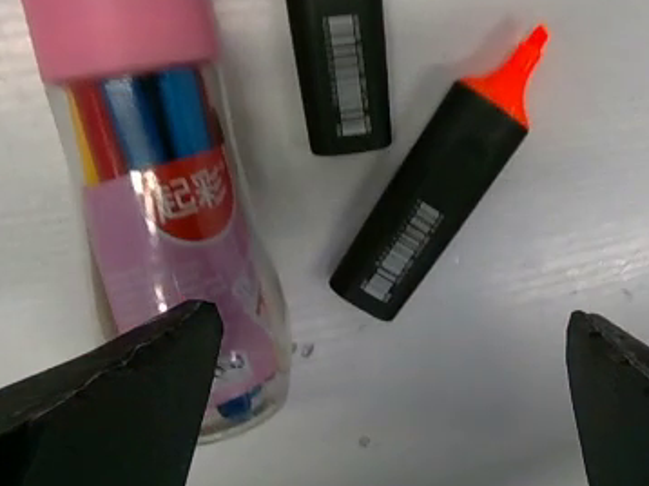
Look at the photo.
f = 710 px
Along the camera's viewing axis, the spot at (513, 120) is 0.204 m out.
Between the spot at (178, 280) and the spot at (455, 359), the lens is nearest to the spot at (178, 280).
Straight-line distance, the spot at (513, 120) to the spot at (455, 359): 0.083 m.
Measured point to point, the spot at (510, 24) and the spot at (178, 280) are 0.123 m apart.
